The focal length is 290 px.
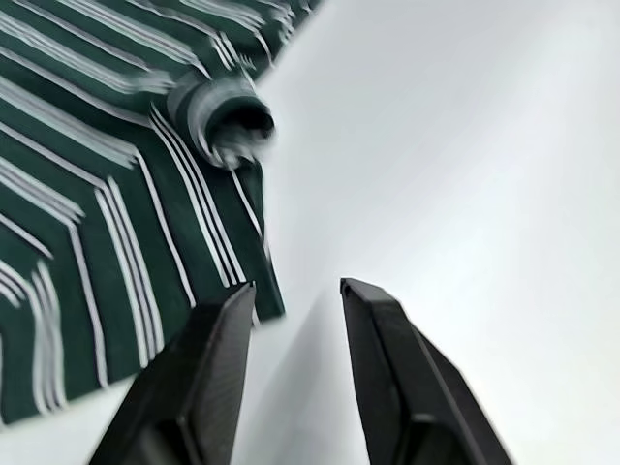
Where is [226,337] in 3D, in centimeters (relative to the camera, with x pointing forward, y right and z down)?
(6.9, -1.9, 2.0)

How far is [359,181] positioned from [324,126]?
0.042 meters

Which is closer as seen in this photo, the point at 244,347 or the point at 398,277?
the point at 244,347

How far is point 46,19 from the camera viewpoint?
0.620 ft

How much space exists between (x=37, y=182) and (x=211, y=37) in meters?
0.130

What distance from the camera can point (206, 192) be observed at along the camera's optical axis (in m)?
0.143

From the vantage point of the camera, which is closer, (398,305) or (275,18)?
(398,305)

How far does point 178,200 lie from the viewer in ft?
0.469

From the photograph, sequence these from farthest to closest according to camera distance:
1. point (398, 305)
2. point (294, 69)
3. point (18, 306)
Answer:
point (294, 69), point (18, 306), point (398, 305)

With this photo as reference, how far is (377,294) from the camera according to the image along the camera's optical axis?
3.07 inches

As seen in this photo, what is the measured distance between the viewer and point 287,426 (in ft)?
0.363

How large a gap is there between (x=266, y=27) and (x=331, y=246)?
0.509 feet

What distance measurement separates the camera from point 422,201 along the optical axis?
0.488ft

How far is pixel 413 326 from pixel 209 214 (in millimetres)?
108

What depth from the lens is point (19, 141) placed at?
15.8 cm

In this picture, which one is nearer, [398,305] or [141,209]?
[398,305]

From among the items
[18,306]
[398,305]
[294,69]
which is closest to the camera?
[398,305]

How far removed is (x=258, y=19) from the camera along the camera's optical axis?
19.1 centimetres

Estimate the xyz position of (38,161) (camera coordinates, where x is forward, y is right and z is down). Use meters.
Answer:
(0.154, -0.142, -0.047)

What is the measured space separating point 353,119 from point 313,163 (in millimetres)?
40

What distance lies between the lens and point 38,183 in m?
0.149

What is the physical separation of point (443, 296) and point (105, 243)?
0.156 meters

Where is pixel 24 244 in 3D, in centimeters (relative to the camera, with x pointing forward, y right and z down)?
(13.8, -13.5, -0.3)
